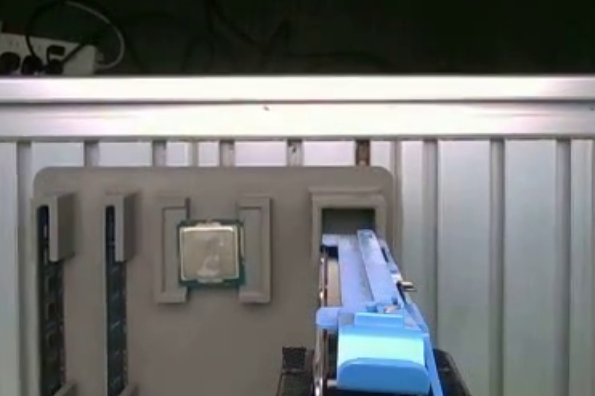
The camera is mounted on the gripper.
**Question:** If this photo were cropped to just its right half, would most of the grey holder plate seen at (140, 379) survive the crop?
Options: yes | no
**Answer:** no

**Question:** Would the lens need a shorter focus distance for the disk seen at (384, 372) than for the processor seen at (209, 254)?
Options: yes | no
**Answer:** yes

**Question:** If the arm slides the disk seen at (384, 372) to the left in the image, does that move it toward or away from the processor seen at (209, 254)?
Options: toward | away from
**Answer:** toward

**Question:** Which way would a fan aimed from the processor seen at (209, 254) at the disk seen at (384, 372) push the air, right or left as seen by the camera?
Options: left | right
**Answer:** right

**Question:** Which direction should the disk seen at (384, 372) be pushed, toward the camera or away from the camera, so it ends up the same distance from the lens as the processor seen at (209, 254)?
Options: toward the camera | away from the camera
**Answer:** away from the camera

